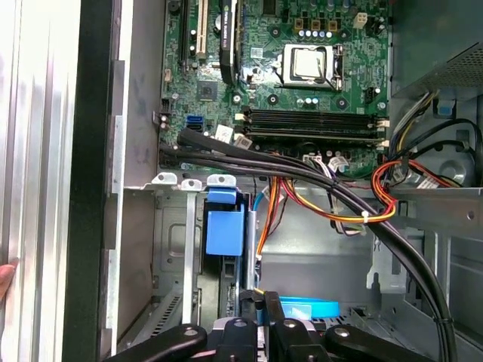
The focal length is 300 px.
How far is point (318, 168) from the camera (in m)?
0.284
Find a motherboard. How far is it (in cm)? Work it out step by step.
Position in the image: (284, 77)
Opposite edges: (161, 84), (386, 89)
Size in the image = √((386 − 161)² + (89 − 84)²) = 225 px
Physical size ≈ 24.6 cm
Distance = focal length × physical size / size in the image = 300 × 24.6 / 225 = 32.8 cm
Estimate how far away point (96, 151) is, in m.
0.163
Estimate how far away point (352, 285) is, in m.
0.334
